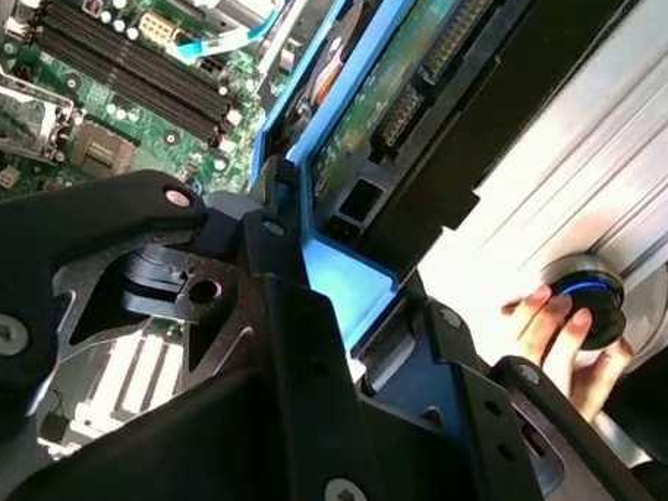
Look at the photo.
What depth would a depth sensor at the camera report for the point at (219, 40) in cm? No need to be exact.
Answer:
That's 32 cm.
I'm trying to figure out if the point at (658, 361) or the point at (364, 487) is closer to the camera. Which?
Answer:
It's the point at (364, 487).
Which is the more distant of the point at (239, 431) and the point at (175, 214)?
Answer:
I think the point at (175, 214).
